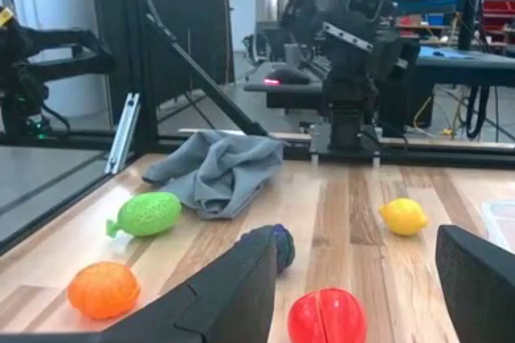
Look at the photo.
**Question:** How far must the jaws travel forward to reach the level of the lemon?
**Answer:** About 14.0 inches.

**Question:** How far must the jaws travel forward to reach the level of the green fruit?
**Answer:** About 13.1 inches.

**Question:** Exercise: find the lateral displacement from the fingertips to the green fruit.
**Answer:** Left 7.8 inches.

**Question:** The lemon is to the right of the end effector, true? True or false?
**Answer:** True.

